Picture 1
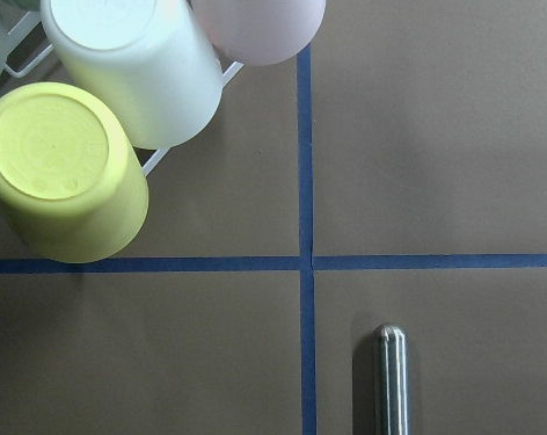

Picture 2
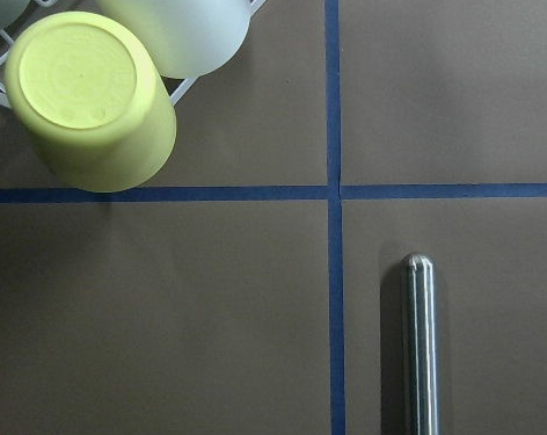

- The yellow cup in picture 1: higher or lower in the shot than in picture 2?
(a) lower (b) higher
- (a)
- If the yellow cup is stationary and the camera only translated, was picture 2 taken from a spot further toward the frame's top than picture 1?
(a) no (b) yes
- (a)
